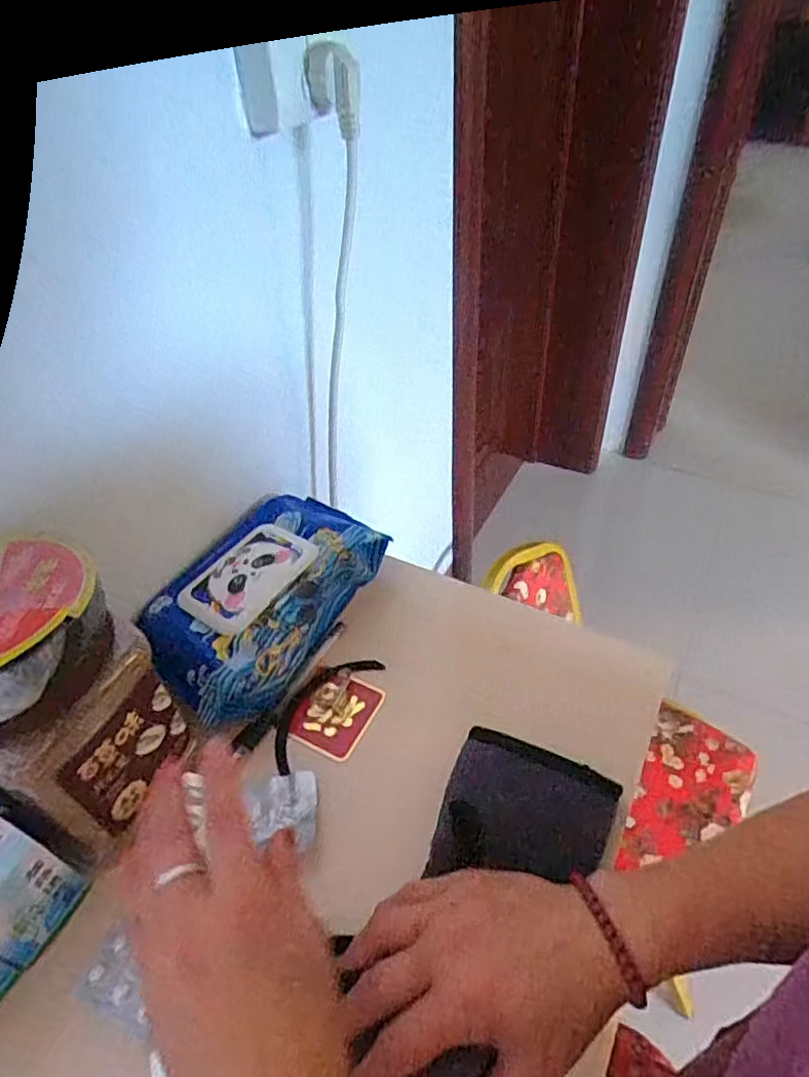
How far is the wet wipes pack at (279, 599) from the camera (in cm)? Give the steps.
Endpoints: (178, 703), (360, 521)
Real size ≈ 19.7 cm
Apparent size = √((360 - 178)² + (703 - 521)²) = 257 px
Focal length ≈ 630 px
Depth = focal length · real size / apparent size = 630 · 19.7 / 257 = 48.3 cm
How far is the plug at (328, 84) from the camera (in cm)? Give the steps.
Endpoints: (342, 43), (342, 139)
Real size ≈ 6.3 cm
Apparent size = 139 - 43 = 96 px
Depth = focal length · real size / apparent size = 630 · 6.3 / 96 = 41.3 cm
